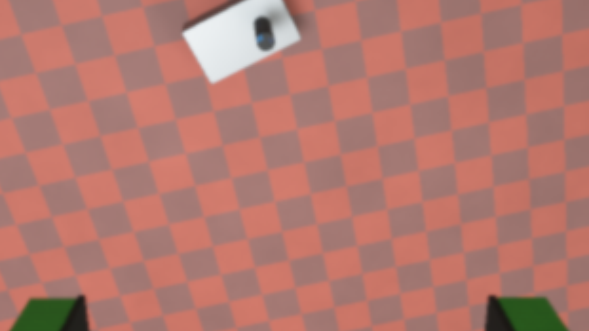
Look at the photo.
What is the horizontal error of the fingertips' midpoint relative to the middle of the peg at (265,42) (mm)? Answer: 26
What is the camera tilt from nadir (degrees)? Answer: 28
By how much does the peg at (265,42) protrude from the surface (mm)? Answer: 40
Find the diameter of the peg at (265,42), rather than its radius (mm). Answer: 12
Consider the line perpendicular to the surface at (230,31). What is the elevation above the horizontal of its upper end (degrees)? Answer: 90
